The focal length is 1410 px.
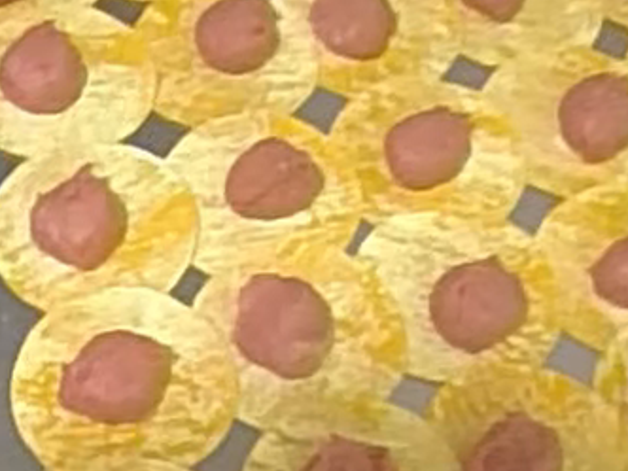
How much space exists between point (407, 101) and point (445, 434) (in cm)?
15.7

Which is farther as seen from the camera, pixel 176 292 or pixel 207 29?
pixel 207 29

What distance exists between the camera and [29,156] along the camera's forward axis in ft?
1.93

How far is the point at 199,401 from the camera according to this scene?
53.7 centimetres

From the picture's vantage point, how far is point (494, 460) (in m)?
0.52

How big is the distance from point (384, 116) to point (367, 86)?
0.059 ft

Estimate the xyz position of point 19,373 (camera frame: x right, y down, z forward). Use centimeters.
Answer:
(-11.3, 5.3, 53.4)

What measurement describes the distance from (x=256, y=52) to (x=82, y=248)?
0.13 m

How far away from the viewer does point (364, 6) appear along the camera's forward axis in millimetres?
636

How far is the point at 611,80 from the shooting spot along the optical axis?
2.044 ft

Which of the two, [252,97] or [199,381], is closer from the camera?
[199,381]

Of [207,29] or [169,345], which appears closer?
[169,345]

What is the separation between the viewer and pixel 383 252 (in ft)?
1.90

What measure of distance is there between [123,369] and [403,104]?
7.17 inches

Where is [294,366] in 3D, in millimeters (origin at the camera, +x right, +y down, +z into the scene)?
(-8, 50, 537)

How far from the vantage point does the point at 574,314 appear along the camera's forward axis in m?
0.58

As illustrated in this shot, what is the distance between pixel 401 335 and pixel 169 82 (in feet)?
0.50

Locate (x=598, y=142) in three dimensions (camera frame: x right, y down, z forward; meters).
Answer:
(0.120, -0.039, 0.611)

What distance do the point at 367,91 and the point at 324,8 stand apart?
4.5 cm

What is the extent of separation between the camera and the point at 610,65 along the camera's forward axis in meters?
0.64

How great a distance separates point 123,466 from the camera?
520mm
